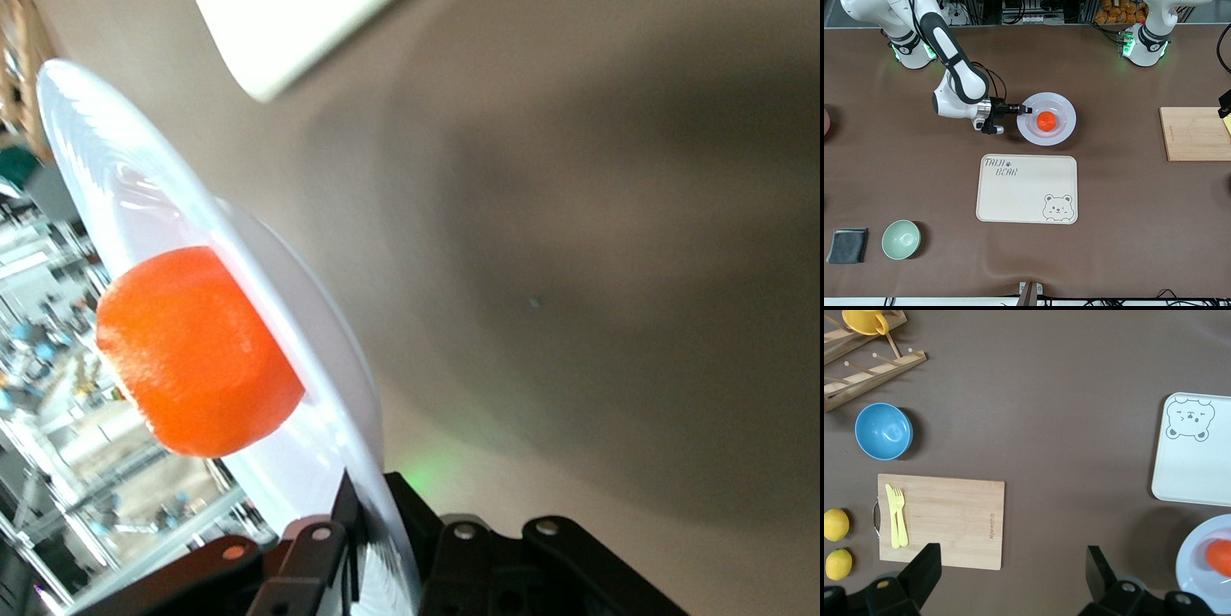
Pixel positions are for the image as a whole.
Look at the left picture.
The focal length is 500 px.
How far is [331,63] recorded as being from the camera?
0.806 ft

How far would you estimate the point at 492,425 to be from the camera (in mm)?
292

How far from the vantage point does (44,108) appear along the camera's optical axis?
0.496 ft

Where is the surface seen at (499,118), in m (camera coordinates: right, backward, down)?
(0.032, -0.185, -0.072)

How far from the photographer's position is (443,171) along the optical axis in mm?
222

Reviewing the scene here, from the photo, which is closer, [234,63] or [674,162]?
[674,162]

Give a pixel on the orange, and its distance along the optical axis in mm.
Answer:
(192, 353), 138 mm

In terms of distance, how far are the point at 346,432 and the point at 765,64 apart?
5.23 inches

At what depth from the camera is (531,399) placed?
0.25 m

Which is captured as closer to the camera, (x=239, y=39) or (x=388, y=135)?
(x=388, y=135)

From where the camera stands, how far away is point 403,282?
29.0cm

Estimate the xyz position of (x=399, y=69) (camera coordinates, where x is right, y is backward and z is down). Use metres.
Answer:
(-0.006, -0.212, -0.104)

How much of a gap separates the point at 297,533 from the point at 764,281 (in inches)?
5.74

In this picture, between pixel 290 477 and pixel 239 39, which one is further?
pixel 239 39

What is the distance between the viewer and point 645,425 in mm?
203

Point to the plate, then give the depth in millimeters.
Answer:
(97, 147), 158 millimeters

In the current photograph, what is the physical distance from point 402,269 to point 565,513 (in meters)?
0.17

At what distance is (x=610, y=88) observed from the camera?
0.15m

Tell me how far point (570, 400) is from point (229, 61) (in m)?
0.27
